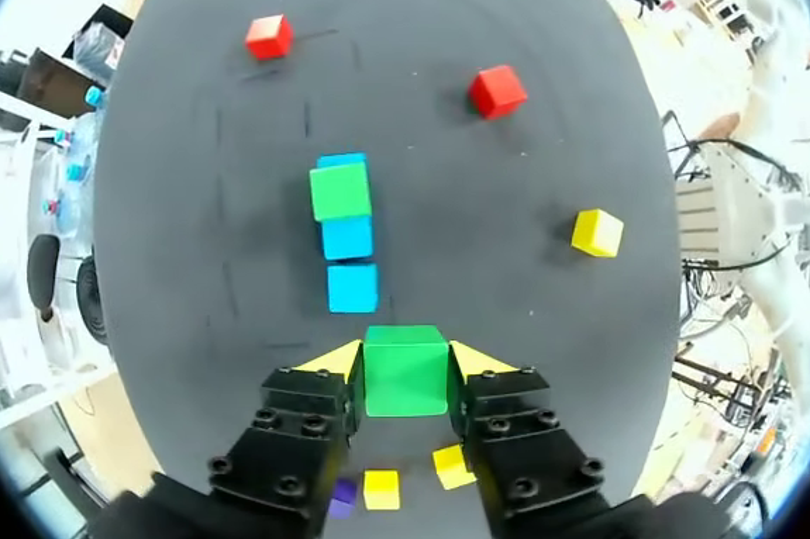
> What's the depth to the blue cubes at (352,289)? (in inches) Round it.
It's 7 inches away.
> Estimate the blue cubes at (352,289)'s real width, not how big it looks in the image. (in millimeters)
Maybe 33 millimeters.
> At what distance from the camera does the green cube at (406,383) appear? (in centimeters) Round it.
Looks like 10 centimeters.
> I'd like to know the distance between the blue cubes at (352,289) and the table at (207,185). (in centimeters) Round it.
The distance is about 16 centimeters.
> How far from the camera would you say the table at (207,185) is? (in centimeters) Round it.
I'd estimate 21 centimeters.
